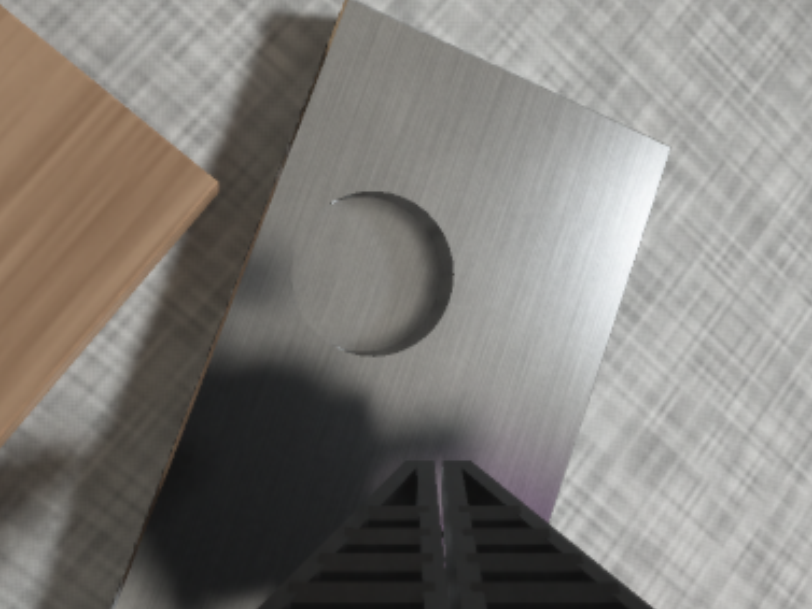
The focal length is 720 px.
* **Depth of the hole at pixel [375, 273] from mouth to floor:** 8 millimetres
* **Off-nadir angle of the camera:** 15°
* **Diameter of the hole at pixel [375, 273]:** 27 millimetres
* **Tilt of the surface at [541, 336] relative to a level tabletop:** 0°
